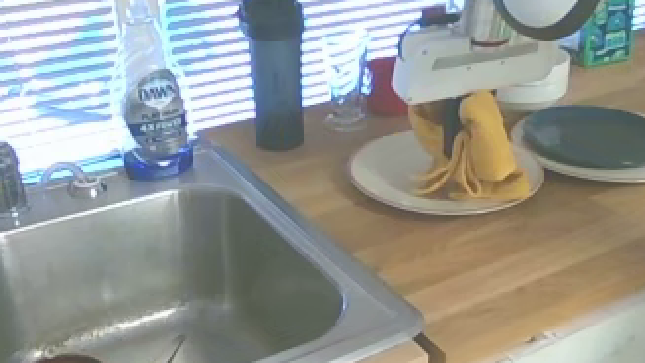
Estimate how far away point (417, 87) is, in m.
0.858
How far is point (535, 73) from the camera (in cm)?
91.7
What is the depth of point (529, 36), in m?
0.717
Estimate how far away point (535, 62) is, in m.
0.906
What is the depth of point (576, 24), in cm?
69.0
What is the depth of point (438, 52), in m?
0.842
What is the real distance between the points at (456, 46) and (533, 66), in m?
0.118
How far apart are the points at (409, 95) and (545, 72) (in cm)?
18.1
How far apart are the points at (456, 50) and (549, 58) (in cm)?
13.2
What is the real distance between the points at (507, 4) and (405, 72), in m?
0.171
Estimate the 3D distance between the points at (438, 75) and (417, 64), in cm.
3.6
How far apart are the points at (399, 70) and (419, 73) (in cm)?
2.3
